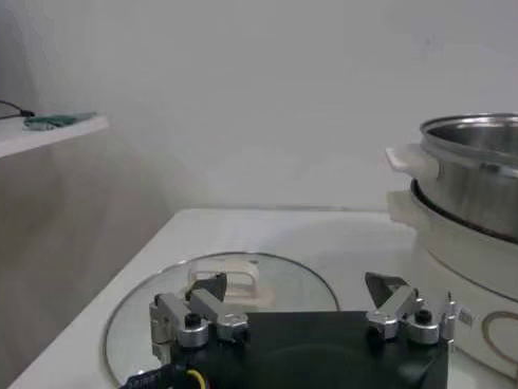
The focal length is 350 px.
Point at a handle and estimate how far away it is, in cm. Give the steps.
Location: (410, 161)
Endpoints: (389, 163), (436, 160)
Size in the image = √((436 − 389)² + (163 − 160)²) = 47 px
Real size ≈ 4.6 cm
Depth = focal length × real size ÷ size in the image = 350 × 4.6 ÷ 47 = 34.3 cm
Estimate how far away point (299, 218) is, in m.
0.70
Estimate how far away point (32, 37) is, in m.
0.68
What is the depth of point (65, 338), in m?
0.41
